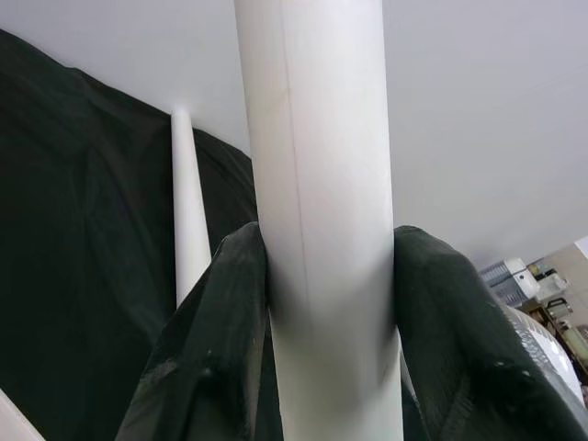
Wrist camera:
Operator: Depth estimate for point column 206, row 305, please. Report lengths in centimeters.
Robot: 6.3 cm
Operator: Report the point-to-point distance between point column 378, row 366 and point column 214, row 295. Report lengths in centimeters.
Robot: 4.3 cm
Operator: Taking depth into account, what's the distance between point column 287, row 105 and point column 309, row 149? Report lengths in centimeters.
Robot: 1.0 cm
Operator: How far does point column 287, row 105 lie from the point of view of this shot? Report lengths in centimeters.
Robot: 7.5 cm
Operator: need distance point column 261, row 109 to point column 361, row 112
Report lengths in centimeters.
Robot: 2.1 cm
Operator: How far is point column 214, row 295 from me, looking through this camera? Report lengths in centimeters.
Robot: 6.5 cm
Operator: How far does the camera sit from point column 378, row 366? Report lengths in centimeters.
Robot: 8.4 cm
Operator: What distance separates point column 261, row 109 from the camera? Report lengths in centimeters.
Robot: 7.9 cm
